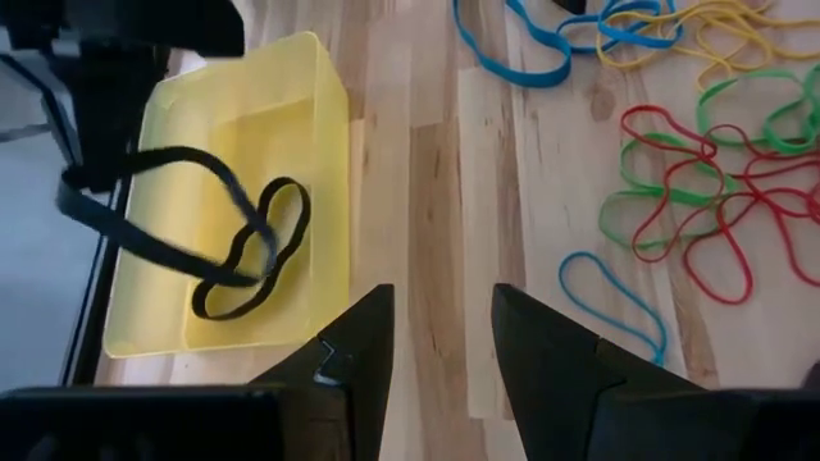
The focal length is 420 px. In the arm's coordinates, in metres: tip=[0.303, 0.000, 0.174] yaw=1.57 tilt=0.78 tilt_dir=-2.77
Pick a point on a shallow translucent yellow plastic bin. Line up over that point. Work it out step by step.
Shallow translucent yellow plastic bin: at (254, 109)
Where the gripper would land: (527, 357)
Offset right in the image: about -0.247 m
Offset up in the image: about 0.251 m
Image right, in the arm's axes = (cos(yaw), sin(yaw)) = (cos(1.57), sin(1.57)) = (0.001, 1.000)
Image up, in the arm's axes = (-sin(yaw), cos(yaw)) = (-1.000, 0.001)
Move = offset right * image right + offset up * image up = -0.247 * (0.001, 1.000) + 0.251 * (-1.000, 0.001) = (-0.251, -0.247) m
New position = tip + move = (0.303, 0.000) + (-0.251, -0.247) = (0.052, -0.247) m
Distance to move = sqrt((-0.251)^2 + (-0.247)^2) = 0.352 m
Already lined up (within 0.02 m)? 0.352 >= 0.02, so no
